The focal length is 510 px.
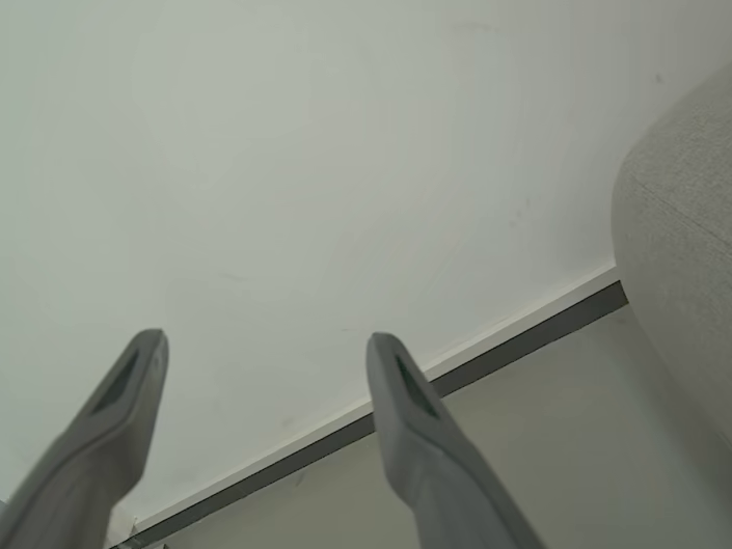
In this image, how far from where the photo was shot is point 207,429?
0.858 metres

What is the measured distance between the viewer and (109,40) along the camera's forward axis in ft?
1.876

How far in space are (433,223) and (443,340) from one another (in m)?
0.188

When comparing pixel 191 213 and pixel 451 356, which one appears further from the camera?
pixel 451 356

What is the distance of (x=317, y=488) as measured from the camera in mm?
845

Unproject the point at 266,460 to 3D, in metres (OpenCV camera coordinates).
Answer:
(-0.177, 0.333, 0.880)

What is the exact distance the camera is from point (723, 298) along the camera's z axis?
31.0 centimetres

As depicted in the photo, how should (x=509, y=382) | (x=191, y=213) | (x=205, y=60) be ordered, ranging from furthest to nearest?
(x=509, y=382), (x=191, y=213), (x=205, y=60)

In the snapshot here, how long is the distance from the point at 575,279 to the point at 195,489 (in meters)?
0.758

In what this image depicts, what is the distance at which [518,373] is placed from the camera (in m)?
0.783

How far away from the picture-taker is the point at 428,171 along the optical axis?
0.662 m

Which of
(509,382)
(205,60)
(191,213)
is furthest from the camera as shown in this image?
(509,382)

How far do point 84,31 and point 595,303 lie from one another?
73.8 cm

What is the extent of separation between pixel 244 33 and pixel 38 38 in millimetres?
250

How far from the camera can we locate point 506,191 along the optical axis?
67.8 cm

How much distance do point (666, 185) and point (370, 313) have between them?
44.4cm

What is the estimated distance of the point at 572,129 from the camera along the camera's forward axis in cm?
64.6

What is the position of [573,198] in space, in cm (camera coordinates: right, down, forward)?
(25.1, -9.2, 68.6)

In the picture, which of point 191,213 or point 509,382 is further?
point 509,382

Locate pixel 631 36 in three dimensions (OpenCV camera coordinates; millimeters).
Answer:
(277, -251, 603)

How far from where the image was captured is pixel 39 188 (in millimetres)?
646

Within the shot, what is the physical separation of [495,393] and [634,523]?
264 mm

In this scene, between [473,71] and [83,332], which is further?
[83,332]
